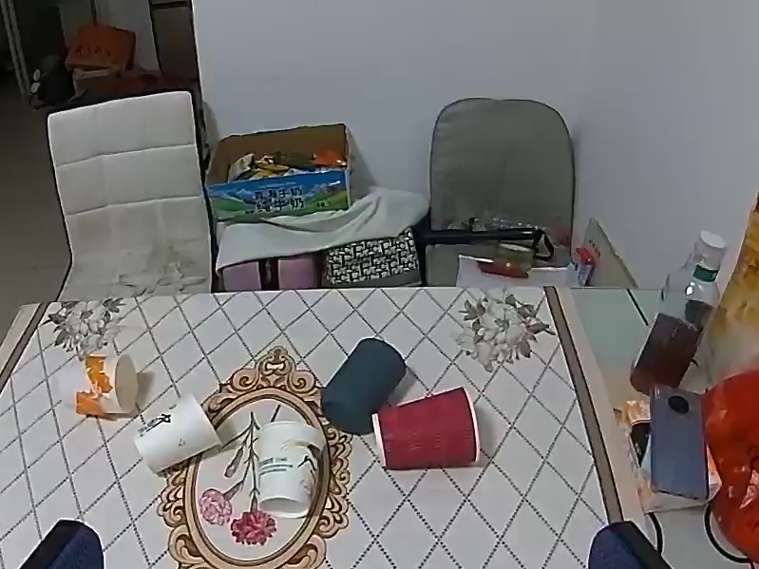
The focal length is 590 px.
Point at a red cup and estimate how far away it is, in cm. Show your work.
Location: (421, 434)
Endpoints: (376, 442), (476, 425)
Apparent size = sqrt((476 - 376)^2 + (442 - 425)^2) = 101 px
True size: about 11.0 cm
Distance = focal length * true size / apparent size = 590 * 11.0 / 101 = 64.3 cm
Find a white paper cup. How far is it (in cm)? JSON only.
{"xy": [178, 434], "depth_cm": 63.9}
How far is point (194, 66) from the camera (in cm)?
357.2
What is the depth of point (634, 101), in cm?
105.5
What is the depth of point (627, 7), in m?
0.993
